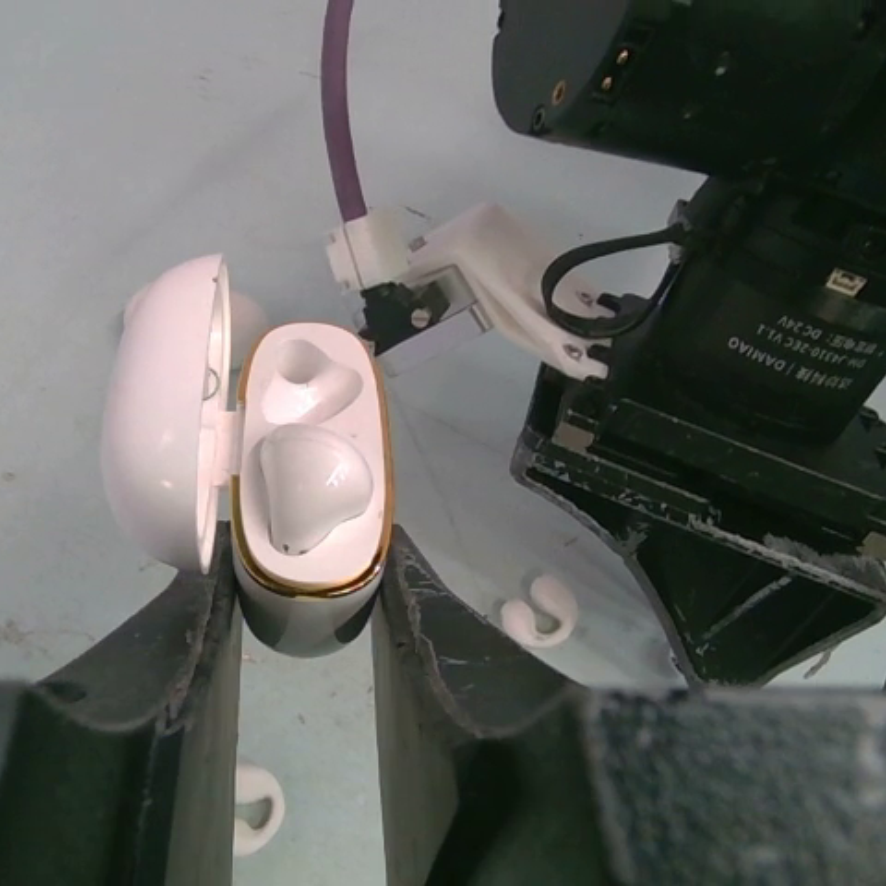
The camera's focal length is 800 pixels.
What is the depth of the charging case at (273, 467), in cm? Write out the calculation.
Physical size ≈ 4.2 cm
Edges: (113, 375), (388, 533)
Apparent size = √((388 − 113)² + (533 − 375)²) = 317 px
Distance from the camera = focal length × physical size / apparent size = 800 × 4.2 / 317 = 10.6 cm
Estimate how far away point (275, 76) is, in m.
0.50
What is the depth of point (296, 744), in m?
0.27
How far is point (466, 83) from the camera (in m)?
0.48
